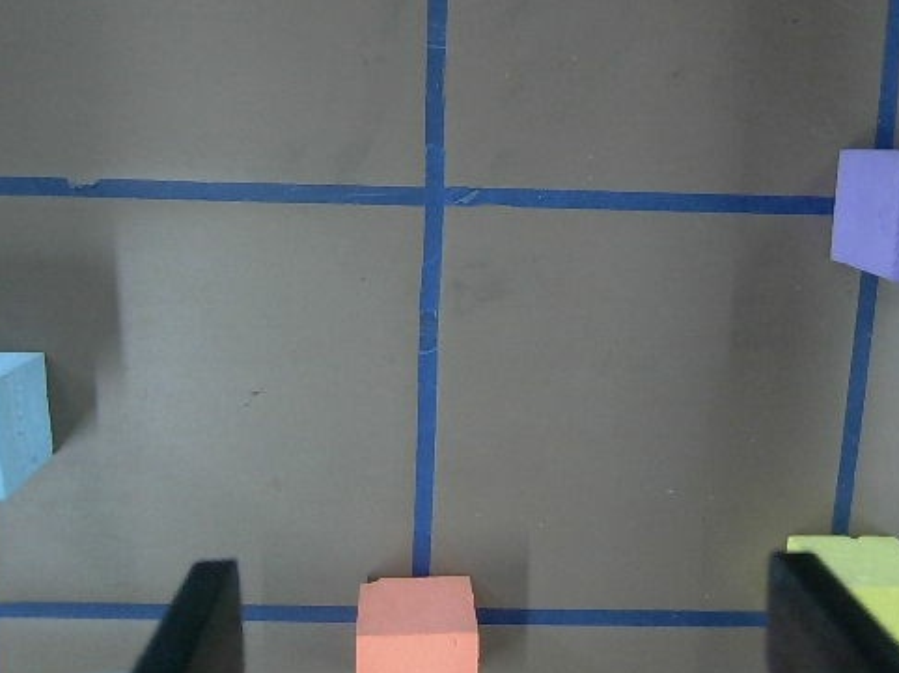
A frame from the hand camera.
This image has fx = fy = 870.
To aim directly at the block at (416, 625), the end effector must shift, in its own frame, down.
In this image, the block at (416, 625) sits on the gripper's left.
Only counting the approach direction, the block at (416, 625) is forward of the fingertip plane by 27 cm.
